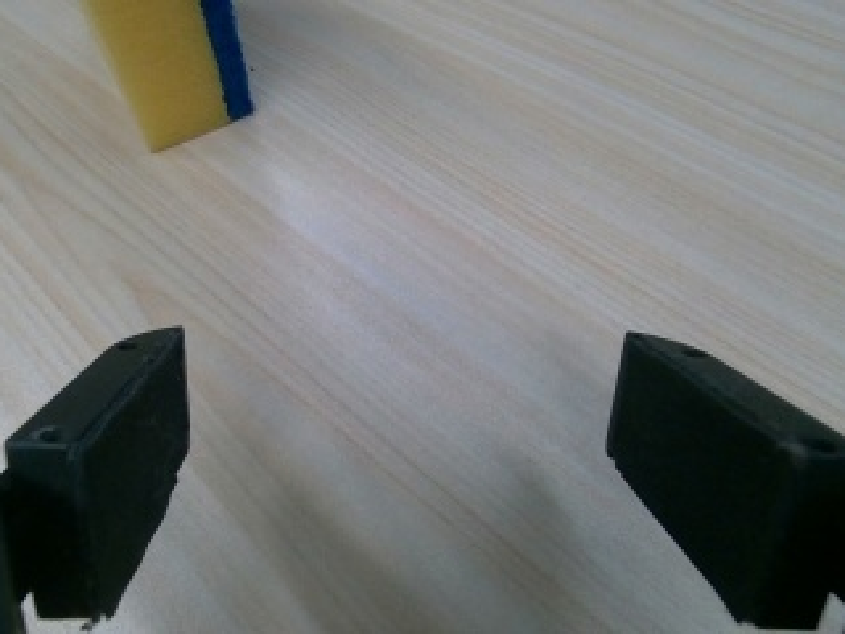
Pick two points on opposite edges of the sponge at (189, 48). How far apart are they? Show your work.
Actual size ≈ 3.2 cm
Opposite edges: (120, 77), (236, 30)
Size in pixels = √((236 − 120)² + (77 − 30)²) = 125 px
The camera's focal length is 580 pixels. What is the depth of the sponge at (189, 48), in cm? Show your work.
Depth = focal length × actual size / size in pixels = 580 × 3.2 / 125 = 14.8 cm
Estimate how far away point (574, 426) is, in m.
0.123
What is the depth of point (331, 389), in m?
0.130
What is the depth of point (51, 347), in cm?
13.8
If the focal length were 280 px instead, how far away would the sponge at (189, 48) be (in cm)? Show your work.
Depth = focal length × actual size / size in pixels = 280 × 3.2 / 125 = 7.2 cm
